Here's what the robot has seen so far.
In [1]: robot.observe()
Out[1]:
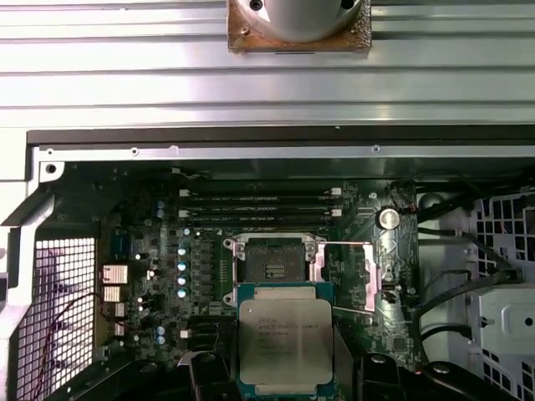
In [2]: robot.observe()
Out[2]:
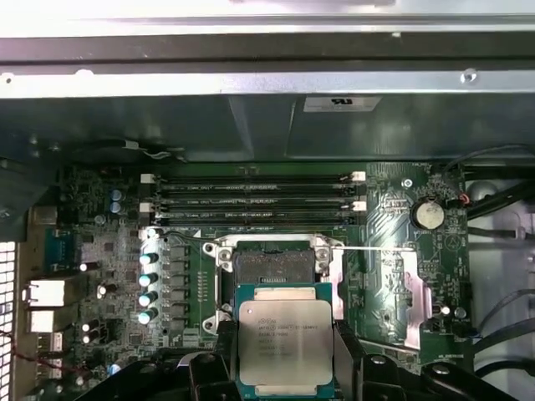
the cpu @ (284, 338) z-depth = 15cm
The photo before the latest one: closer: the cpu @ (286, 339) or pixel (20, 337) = The cpu @ (286, 339)
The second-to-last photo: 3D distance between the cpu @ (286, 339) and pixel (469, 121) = 33cm
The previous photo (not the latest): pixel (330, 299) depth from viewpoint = 16cm
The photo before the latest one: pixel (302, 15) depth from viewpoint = 32cm
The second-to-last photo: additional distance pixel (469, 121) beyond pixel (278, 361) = 20cm
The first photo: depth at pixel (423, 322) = 34cm
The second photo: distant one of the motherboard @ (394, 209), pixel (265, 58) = The motherboard @ (394, 209)
